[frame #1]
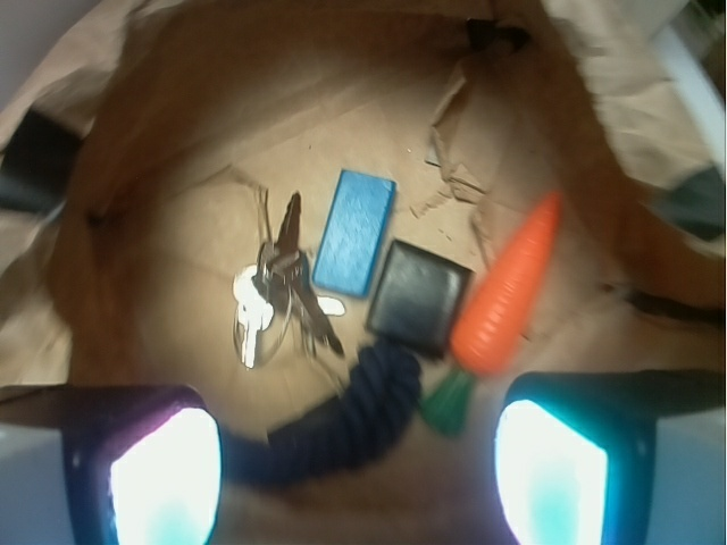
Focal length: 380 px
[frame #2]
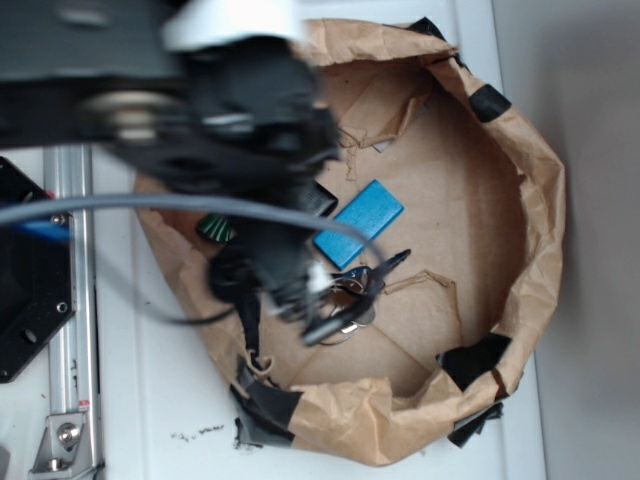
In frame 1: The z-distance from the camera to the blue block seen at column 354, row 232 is 185 mm.
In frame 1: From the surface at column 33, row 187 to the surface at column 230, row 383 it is 122 mm.
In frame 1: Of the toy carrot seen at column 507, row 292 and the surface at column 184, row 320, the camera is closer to the toy carrot seen at column 507, row 292.
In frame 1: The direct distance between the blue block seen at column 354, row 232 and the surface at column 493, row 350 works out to 85 mm.
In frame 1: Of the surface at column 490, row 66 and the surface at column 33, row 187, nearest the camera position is the surface at column 33, row 187.
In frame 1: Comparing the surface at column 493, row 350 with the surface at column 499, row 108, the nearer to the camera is the surface at column 493, row 350.
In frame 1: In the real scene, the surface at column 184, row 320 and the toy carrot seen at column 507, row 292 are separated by 162 mm, point to point.
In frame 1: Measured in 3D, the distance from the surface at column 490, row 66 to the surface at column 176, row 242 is 192 mm.
